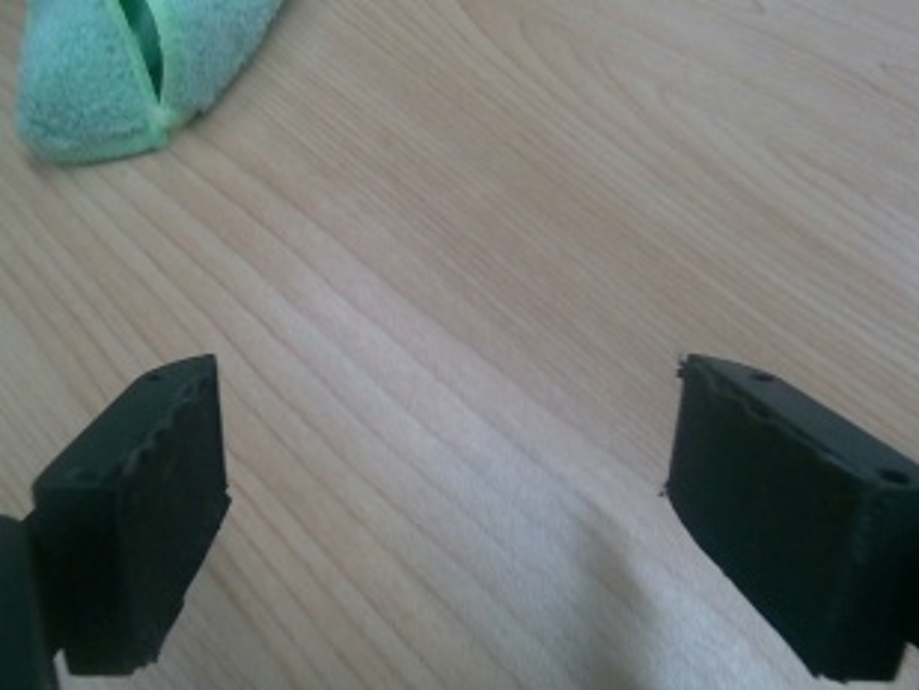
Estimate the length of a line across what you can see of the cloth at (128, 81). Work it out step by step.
True span ≈ 6.1 cm
Opposite edges: (19, 81), (233, 81)
Apparent span = 233 − 19 = 214 px
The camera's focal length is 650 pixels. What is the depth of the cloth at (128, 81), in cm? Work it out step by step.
Depth = focal length × true span / apparent span = 650 × 6.1 / 214 = 18.5 cm
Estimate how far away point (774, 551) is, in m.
0.077
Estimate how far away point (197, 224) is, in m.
0.182
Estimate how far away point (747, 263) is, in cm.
15.9
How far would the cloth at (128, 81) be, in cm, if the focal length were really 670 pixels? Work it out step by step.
Depth = focal length × true span / apparent span = 670 × 6.1 / 214 = 19.1 cm
